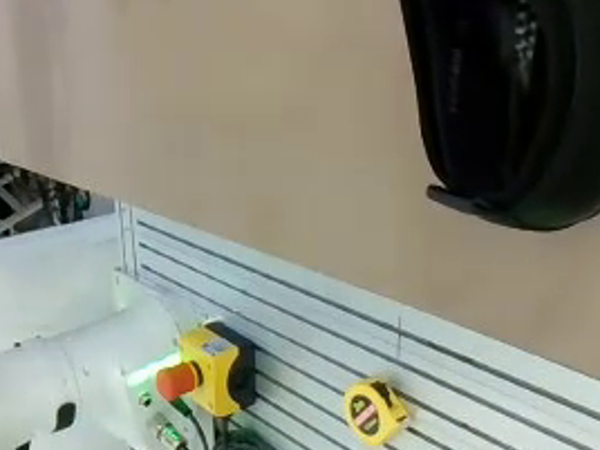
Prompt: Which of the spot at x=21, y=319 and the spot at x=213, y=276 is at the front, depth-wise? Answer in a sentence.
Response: The closer one is the spot at x=213, y=276.

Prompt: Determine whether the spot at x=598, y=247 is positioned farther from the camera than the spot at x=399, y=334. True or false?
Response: false

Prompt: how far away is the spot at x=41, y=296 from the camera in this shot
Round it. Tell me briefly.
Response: 203 cm.

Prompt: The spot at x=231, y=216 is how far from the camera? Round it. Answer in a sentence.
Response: It's about 61 cm away.

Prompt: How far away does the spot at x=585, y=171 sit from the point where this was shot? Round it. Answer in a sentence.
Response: I'd say 29 cm.

